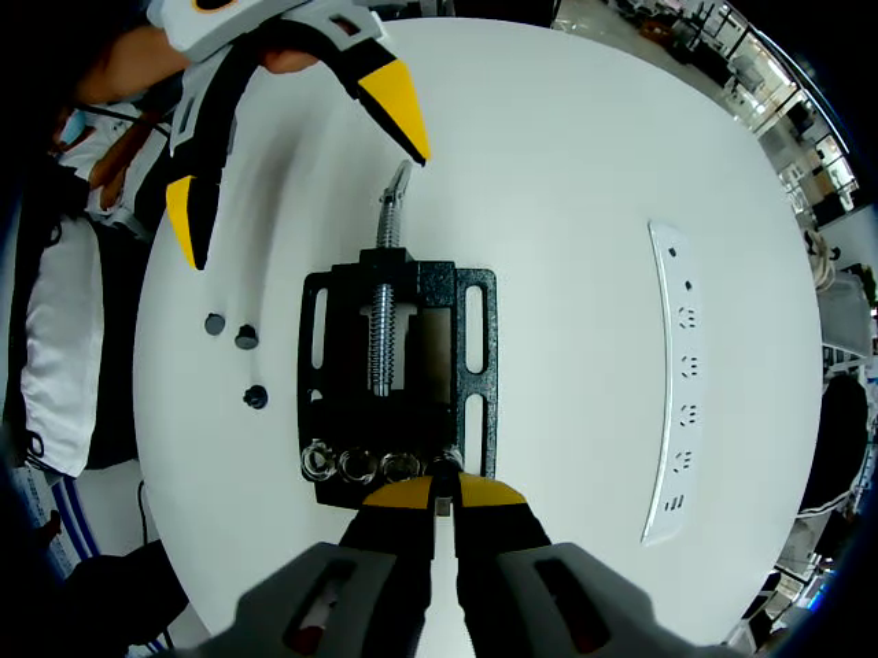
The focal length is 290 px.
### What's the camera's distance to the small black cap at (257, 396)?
182 mm

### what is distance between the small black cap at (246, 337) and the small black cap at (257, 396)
45 mm

